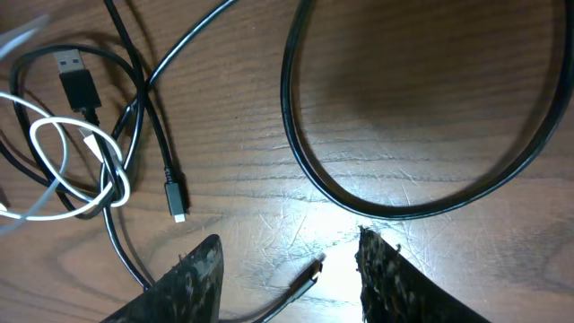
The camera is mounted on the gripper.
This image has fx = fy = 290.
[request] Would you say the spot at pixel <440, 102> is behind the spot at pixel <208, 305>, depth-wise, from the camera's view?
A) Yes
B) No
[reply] A) Yes
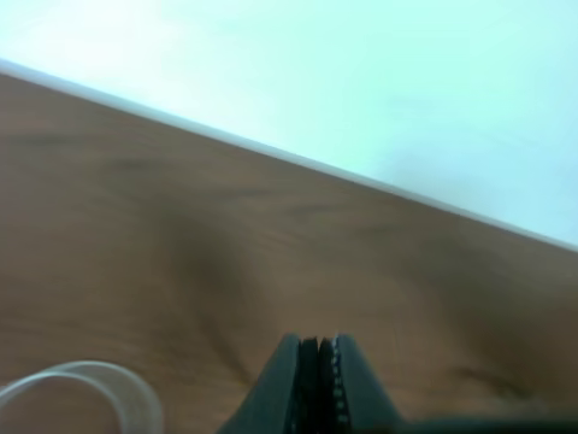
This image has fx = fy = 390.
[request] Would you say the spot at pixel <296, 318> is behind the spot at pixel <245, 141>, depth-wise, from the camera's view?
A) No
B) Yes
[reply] A) No
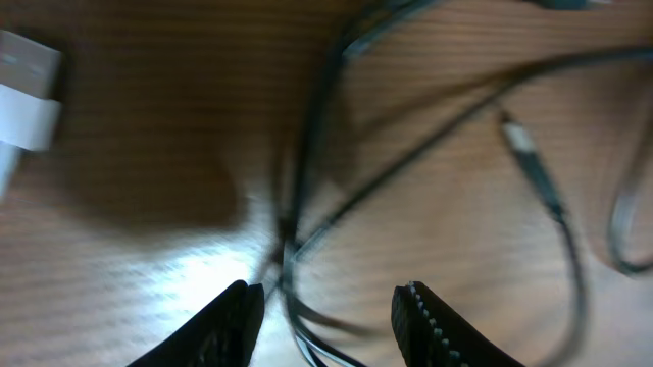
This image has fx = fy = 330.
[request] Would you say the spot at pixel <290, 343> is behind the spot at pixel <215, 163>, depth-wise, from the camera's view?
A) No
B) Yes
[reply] B) Yes
